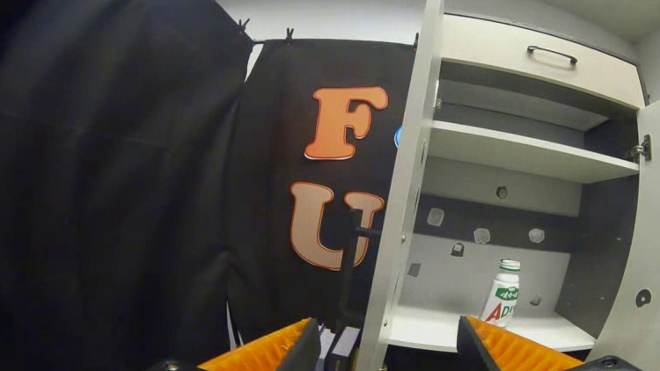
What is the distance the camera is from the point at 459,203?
2.195 feet

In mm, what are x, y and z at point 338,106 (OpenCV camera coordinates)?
(23, -335, 1023)

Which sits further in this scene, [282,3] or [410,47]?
[282,3]

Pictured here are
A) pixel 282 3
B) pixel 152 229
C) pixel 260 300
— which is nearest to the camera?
pixel 152 229

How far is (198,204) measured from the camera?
0.91 meters

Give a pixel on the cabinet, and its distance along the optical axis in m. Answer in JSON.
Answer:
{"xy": [533, 68], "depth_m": 0.413}

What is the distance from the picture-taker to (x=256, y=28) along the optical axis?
1.26m

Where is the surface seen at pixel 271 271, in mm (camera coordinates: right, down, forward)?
(-239, 370, 1033)

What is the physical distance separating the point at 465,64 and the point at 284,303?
42.13 inches

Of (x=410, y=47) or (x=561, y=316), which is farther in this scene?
(x=410, y=47)

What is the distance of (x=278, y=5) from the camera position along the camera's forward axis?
124.6cm

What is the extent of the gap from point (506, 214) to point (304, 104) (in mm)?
843

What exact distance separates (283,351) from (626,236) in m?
0.65

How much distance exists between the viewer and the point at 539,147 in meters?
0.41

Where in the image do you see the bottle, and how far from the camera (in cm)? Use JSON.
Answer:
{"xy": [502, 293], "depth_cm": 38.6}

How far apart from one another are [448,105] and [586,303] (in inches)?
27.94

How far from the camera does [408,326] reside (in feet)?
1.62

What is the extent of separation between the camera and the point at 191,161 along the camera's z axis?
869 millimetres

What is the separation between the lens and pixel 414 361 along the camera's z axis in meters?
0.58
